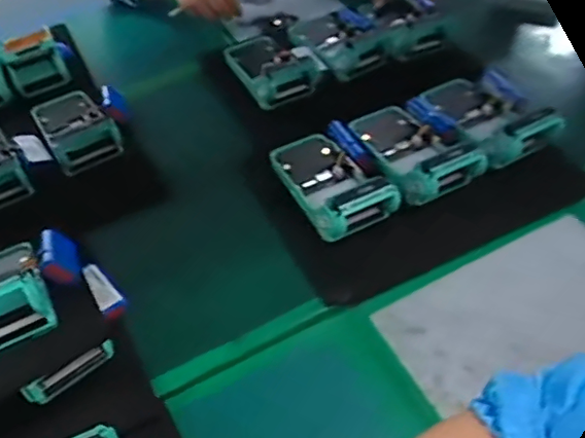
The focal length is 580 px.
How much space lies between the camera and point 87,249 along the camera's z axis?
0.741 metres

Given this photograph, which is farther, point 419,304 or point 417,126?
point 417,126

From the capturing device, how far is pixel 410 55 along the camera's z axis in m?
0.872

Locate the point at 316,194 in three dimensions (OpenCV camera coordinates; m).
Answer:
(0.027, -0.027, 0.651)

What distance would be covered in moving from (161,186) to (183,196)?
0.033 meters

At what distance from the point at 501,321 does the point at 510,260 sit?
2.85 inches

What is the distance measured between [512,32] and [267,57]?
0.399 meters

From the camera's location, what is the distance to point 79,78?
0.963 m

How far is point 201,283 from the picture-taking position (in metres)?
0.739

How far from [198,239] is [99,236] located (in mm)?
128

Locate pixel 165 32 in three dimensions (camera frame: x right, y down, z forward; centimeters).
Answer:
(-23.3, -34.3, 106.5)

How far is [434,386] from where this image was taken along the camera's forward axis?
0.525 m

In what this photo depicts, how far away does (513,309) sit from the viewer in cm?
56.6

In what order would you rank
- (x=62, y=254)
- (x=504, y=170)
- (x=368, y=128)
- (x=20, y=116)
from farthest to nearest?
(x=20, y=116) → (x=368, y=128) → (x=504, y=170) → (x=62, y=254)

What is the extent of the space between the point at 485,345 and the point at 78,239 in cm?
49.9

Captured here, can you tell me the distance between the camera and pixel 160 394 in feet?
1.746

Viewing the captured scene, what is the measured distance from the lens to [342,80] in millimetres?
819

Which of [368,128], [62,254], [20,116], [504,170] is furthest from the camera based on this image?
[20,116]

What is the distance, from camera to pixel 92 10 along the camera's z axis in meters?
1.075

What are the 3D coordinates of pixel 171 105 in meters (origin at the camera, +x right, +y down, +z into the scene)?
(-0.168, -0.158, 0.805)

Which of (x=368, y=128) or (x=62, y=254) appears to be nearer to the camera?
(x=62, y=254)

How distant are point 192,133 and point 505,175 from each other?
398 millimetres
